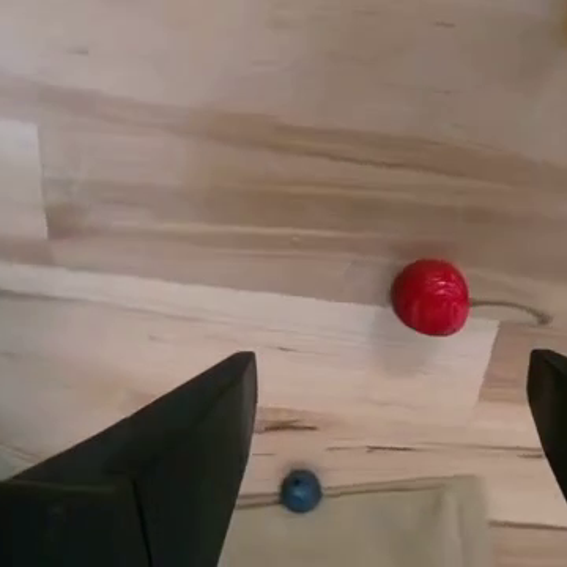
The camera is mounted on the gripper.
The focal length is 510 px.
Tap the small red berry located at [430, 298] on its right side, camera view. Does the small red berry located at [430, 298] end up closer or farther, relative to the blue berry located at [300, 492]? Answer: closer
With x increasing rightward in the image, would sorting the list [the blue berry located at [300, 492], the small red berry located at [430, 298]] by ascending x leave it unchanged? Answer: yes
